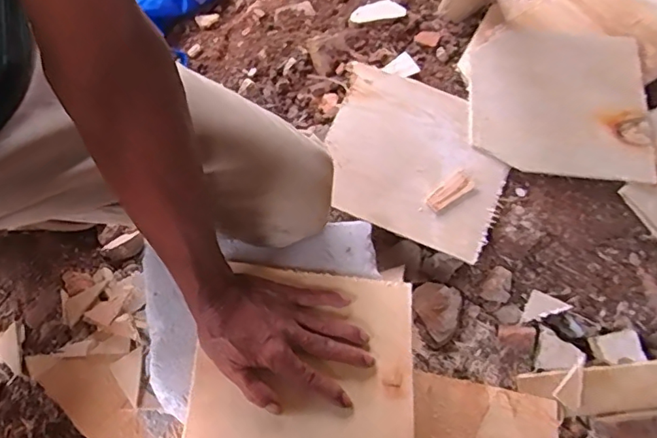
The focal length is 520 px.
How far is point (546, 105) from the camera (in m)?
0.689
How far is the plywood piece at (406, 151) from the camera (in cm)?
68.2
